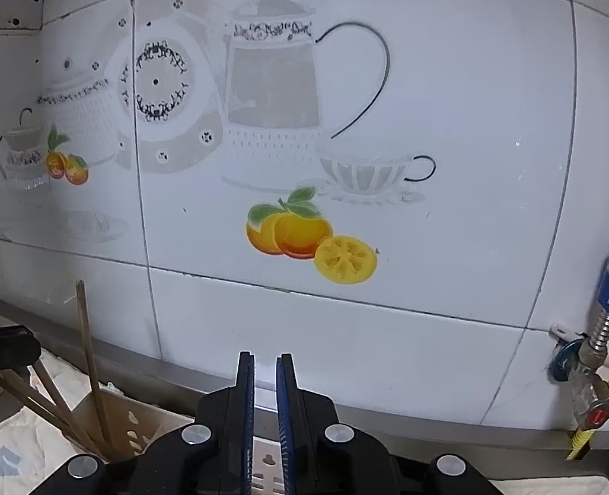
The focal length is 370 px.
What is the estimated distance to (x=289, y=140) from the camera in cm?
24.3

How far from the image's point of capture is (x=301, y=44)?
0.22 metres

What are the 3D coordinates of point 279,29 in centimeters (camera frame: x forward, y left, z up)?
(21.5, 1.3, 14.8)

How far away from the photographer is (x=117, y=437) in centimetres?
26.7

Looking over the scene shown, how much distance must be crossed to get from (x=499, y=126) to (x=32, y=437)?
1.838 ft

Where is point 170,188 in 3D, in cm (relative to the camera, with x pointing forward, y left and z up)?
(27.7, 10.7, 4.9)

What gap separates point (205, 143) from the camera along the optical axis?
25.7 cm

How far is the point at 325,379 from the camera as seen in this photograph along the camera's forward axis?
1.013 feet

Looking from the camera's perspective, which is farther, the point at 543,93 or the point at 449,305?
the point at 449,305

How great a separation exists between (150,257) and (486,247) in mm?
277

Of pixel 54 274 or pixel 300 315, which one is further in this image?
pixel 54 274

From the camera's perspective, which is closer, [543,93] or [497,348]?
[543,93]

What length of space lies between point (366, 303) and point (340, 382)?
8.4 cm

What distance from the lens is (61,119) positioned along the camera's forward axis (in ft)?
0.90

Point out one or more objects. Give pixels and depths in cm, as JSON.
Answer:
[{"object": "holder", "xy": [267, 486], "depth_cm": 23.9}]

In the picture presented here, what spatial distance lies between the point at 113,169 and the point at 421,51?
0.26 metres

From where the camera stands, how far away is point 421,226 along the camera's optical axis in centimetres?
24.3

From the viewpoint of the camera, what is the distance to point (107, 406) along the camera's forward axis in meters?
0.26
